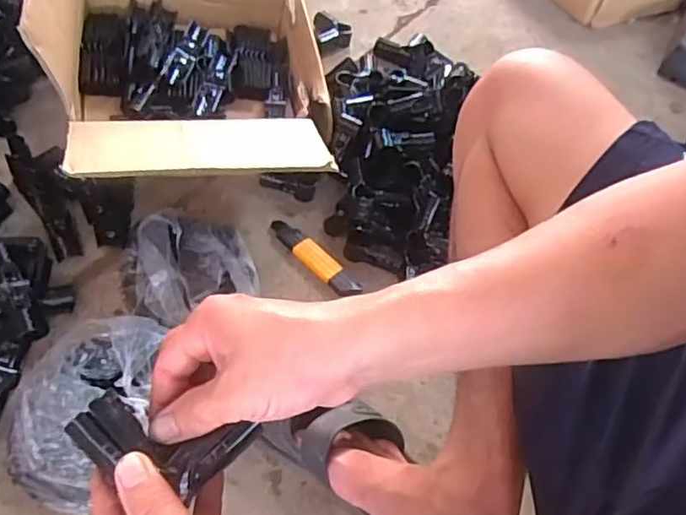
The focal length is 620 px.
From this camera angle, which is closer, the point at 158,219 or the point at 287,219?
the point at 158,219

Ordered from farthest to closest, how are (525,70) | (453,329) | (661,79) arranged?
1. (661,79)
2. (525,70)
3. (453,329)

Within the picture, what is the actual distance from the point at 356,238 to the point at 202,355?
0.48 metres

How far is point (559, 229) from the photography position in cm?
34.8

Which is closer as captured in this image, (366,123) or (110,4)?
(366,123)

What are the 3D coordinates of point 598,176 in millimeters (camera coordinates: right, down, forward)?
(200, -64, 492)

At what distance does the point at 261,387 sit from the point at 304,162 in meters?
0.44

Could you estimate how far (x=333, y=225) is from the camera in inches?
34.20

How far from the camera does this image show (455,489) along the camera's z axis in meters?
0.51

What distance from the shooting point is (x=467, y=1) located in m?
1.32

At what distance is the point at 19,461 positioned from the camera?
0.60 metres

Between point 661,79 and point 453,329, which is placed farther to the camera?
point 661,79

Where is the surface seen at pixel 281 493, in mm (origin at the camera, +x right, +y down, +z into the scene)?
(-65, 247, 644)

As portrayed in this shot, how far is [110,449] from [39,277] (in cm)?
50.3

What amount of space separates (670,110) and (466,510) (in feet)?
3.17

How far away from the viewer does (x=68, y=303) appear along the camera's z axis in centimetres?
72.4

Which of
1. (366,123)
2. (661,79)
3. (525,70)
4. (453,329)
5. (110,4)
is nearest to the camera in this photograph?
(453,329)

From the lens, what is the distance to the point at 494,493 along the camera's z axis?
19.96 inches

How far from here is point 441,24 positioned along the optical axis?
4.058 feet

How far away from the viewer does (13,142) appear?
82.1cm

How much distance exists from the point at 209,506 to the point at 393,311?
0.17 metres

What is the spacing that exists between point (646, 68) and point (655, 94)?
0.08m

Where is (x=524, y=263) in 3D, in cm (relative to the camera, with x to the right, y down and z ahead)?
(9.7, 0.3, 33.5)
